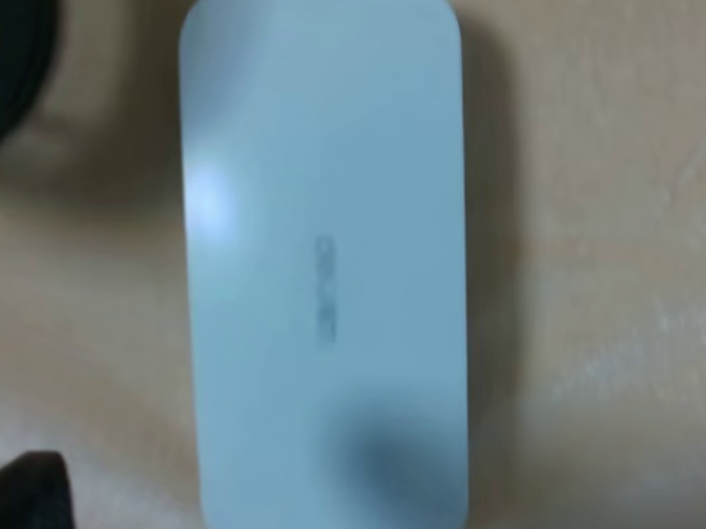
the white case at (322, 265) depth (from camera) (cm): 18.2
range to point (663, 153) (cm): 19.9
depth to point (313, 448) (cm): 18.7
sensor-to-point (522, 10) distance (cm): 19.8
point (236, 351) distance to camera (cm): 18.5
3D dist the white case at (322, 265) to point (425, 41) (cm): 5.2
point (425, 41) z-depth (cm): 17.9
